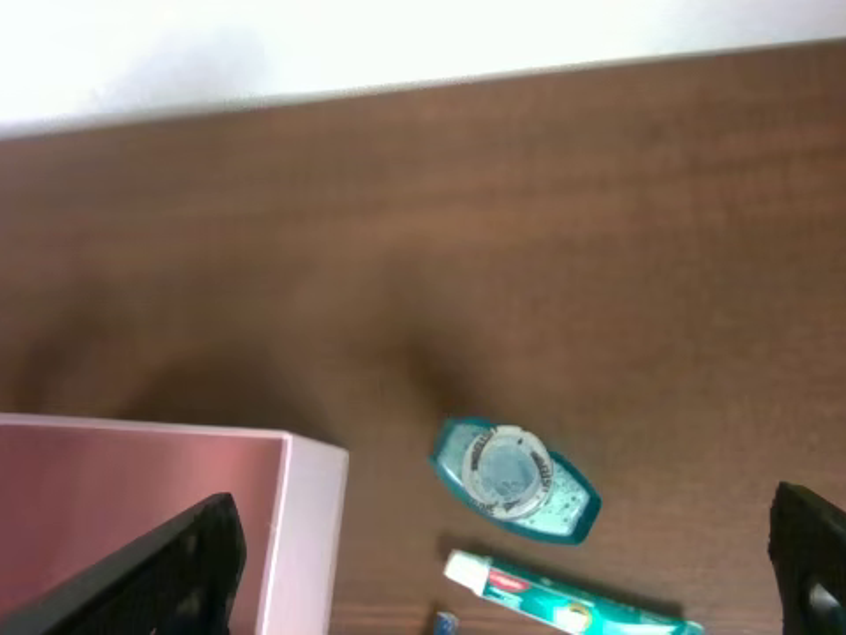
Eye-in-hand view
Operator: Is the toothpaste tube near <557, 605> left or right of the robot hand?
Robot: Right
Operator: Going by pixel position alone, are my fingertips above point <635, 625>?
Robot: Yes
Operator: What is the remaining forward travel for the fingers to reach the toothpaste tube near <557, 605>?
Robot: 15.4 cm
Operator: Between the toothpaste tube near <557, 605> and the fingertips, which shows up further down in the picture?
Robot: The toothpaste tube near <557, 605>
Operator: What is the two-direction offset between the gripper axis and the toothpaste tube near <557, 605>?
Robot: Right: 4.0 cm, then down: 21.3 cm
